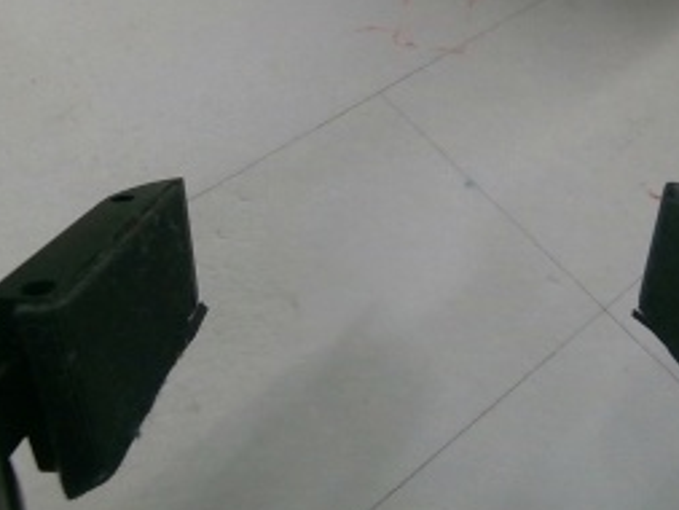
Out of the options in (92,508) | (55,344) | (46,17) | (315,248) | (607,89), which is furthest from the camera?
(46,17)

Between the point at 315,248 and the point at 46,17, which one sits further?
the point at 46,17

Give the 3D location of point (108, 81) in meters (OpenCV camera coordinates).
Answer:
(-0.070, -0.053, 0.185)

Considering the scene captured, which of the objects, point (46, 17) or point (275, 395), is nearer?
point (275, 395)

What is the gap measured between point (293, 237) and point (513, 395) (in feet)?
0.23

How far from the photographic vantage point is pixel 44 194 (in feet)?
0.54

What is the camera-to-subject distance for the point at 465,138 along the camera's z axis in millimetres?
171

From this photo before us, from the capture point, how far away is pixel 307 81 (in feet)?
0.60

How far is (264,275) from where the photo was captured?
15.0 cm

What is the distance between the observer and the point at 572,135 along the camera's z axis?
0.17 m

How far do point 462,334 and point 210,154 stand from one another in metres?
0.09

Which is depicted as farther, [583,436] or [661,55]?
[661,55]

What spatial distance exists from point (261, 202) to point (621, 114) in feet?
0.37

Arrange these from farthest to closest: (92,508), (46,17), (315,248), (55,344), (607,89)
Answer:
1. (46,17)
2. (607,89)
3. (315,248)
4. (92,508)
5. (55,344)

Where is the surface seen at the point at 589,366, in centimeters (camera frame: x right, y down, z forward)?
(6.0, 2.7, 13.6)

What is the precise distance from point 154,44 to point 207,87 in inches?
1.06

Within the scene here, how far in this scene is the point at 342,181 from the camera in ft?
0.54

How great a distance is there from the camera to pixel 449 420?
0.13 meters

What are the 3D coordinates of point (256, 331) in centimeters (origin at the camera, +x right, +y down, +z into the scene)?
(-2.0, 1.9, 14.3)

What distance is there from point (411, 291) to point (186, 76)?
0.327 ft

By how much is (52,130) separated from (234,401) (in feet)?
0.33

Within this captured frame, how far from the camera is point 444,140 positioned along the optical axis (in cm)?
17.1

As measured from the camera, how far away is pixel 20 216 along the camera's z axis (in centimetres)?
16.1
